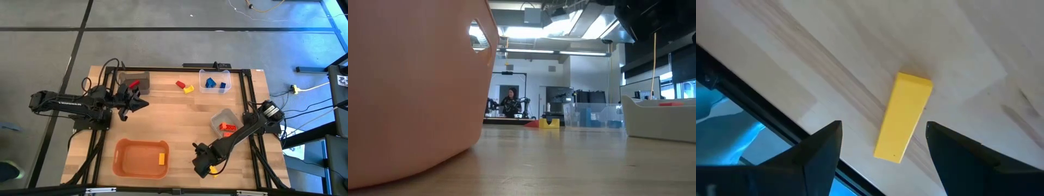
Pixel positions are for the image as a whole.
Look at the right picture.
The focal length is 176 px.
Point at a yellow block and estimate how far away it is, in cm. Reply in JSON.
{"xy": [904, 117], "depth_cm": 14.8}
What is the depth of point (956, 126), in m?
0.153
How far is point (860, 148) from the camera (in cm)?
19.0
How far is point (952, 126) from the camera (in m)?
0.153
